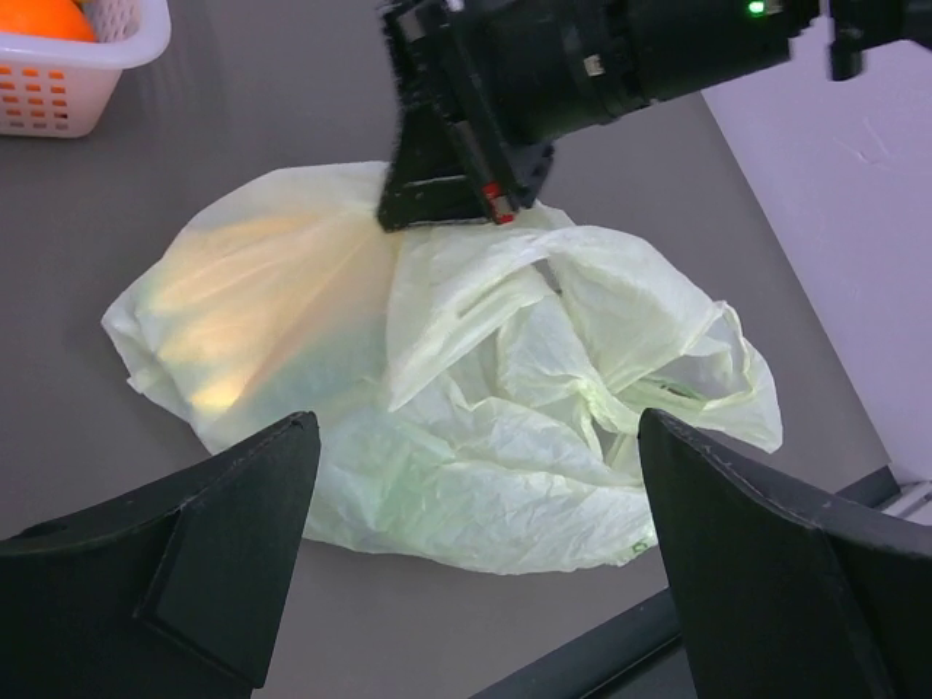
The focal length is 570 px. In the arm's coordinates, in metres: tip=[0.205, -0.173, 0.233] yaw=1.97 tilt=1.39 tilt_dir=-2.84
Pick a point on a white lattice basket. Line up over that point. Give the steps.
White lattice basket: at (56, 83)
Going straight down, the gripper lands at: (291, 546)
Error right in the picture ≈ -0.168 m
Error up in the picture ≈ 0.199 m
Picture right, in the arm's axes = (cos(yaw), sin(yaw)) = (cos(1.97), sin(1.97)) = (-0.389, 0.921)
Picture up, in the arm's axes = (-sin(yaw), cos(yaw)) = (-0.921, -0.389)
Move = error right × picture right + error up × picture up = -0.168 × (-0.389, 0.921) + 0.199 × (-0.921, -0.389) = (-0.118, -0.232) m
Goal = tip + move = (0.205, -0.173) + (-0.118, -0.232) = (0.087, -0.405) m
Length of the move = √((-0.118)² + (-0.232)²) = 0.260 m
Lined up before moving (within 0.02 m)? 0.260 ≥ 0.02, so no
